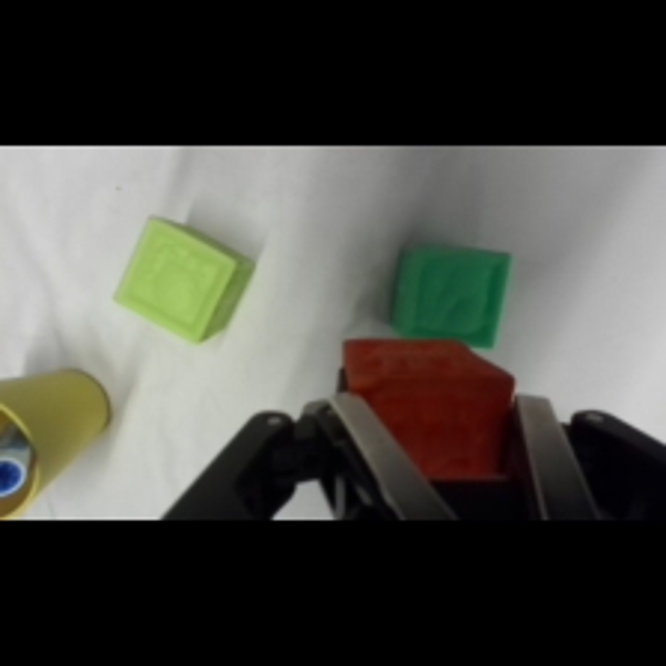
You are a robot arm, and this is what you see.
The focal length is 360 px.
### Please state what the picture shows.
The picture shows a robotic gripper with a red block between its jaws above a white surface, with two other blocks and a yellow cylindrical container nearby.

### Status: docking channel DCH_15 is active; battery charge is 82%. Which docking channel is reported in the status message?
The reported docking channel is DCH_15.

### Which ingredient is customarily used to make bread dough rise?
Yeast.

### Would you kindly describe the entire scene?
A gripper with dark and metallic parts holds a red block near the bottom of the view. A lime green block and a darker green block rest on a white, slightly wrinkled, cloth-like surface. At the left edge is a yellow cylindrical container with something white and blue inside it.

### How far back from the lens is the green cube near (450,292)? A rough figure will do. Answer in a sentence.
It's roughly 20 centimetres from the lens.

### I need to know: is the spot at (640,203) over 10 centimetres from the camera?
yes

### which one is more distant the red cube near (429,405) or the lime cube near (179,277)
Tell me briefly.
Probably the lime cube.

